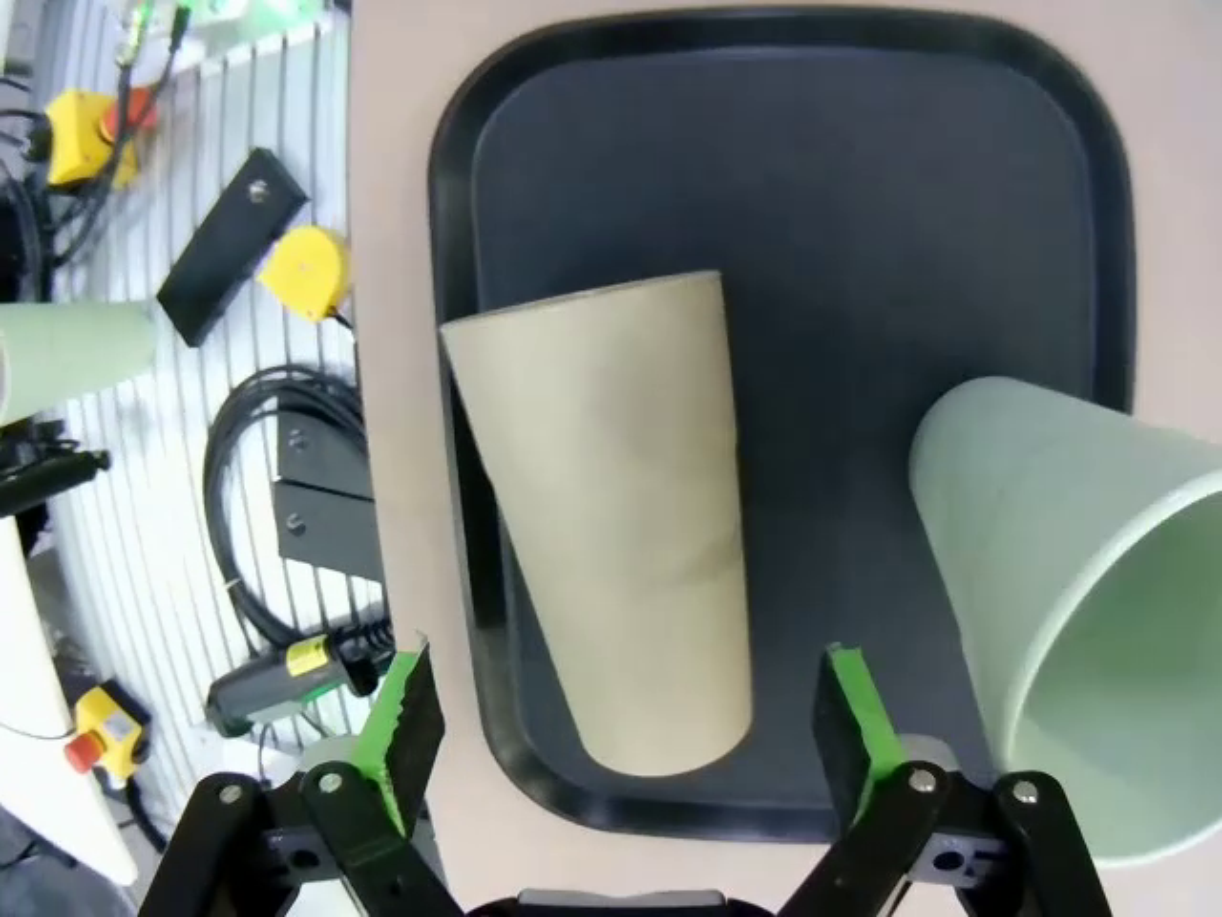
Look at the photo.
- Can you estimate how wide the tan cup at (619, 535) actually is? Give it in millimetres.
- approximately 69 millimetres
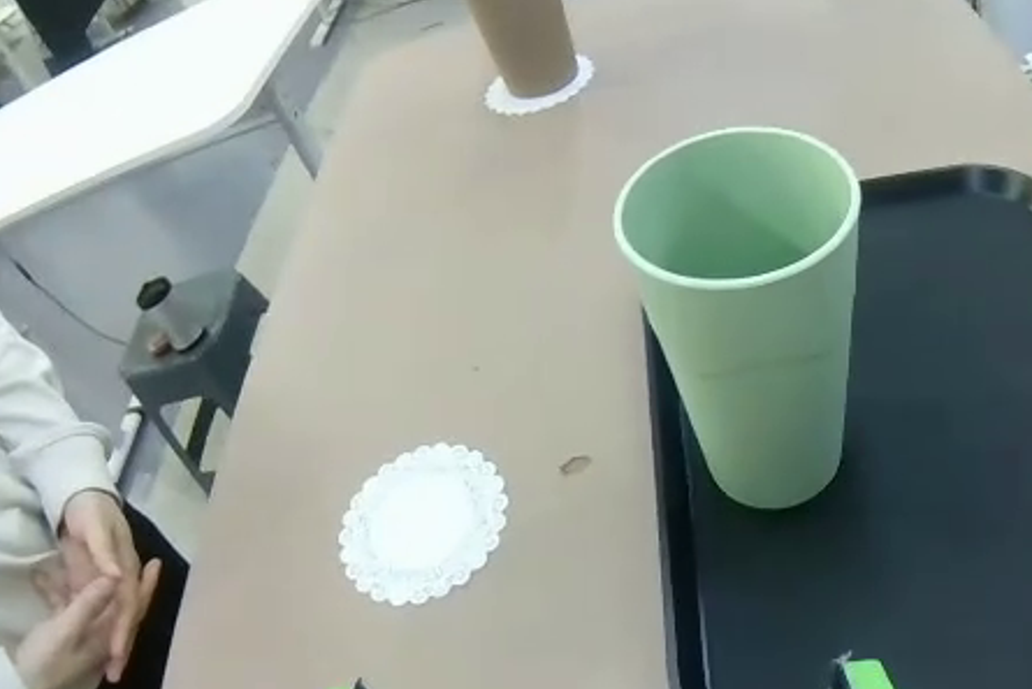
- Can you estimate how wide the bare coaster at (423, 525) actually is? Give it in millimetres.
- approximately 98 millimetres
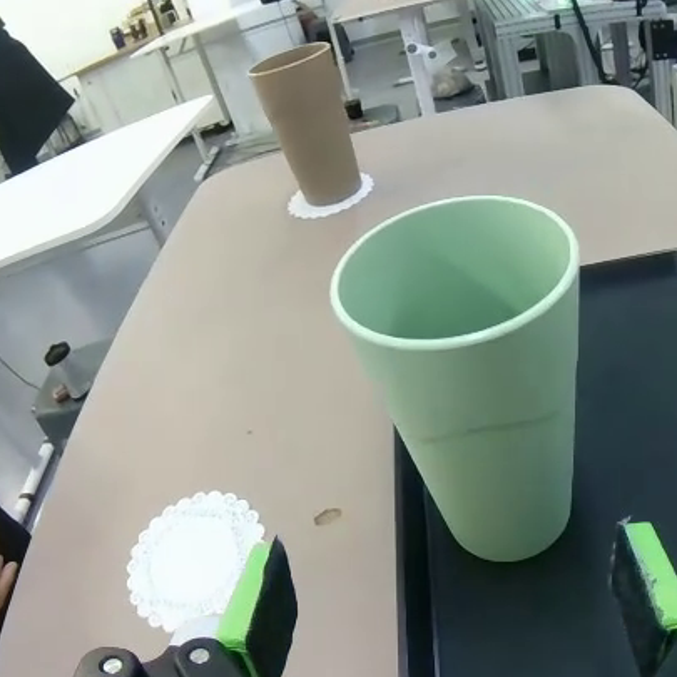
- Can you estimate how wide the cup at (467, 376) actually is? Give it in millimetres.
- approximately 73 millimetres
